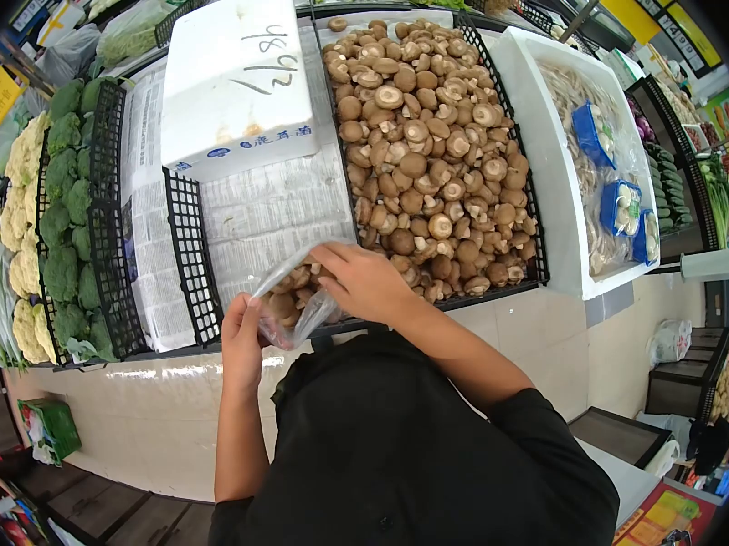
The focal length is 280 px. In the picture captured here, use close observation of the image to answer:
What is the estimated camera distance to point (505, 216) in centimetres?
48.2

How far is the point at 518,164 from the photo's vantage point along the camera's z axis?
0.47 m

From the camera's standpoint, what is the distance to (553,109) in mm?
387

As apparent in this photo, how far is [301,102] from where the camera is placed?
1.196ft

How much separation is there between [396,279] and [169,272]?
46.5 centimetres

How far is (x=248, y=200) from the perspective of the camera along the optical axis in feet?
1.77

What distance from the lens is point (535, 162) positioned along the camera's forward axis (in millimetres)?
483

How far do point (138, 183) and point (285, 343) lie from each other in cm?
51.8

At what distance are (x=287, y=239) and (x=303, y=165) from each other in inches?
6.24

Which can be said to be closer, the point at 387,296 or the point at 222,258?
the point at 387,296

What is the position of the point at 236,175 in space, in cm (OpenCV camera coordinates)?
(-27.0, -21.1, 53.1)

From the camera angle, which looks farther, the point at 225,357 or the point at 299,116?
the point at 299,116

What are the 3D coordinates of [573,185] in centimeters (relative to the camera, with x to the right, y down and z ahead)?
(39.5, -16.6, 40.1)

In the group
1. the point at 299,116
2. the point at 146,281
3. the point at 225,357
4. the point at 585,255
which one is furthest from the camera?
the point at 146,281

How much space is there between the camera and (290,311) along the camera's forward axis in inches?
19.04

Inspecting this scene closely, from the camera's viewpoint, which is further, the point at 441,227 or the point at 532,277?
the point at 532,277

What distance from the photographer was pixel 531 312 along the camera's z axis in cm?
152.7

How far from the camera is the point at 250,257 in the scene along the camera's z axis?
54.2 centimetres

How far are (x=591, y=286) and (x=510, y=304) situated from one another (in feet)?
3.88

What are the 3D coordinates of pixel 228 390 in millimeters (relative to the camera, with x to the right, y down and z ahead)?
(-170, 147, 300)

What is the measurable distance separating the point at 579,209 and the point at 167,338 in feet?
2.84

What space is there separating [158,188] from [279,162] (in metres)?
0.29

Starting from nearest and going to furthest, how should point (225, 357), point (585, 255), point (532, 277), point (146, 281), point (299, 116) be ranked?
point (225, 357)
point (299, 116)
point (585, 255)
point (146, 281)
point (532, 277)
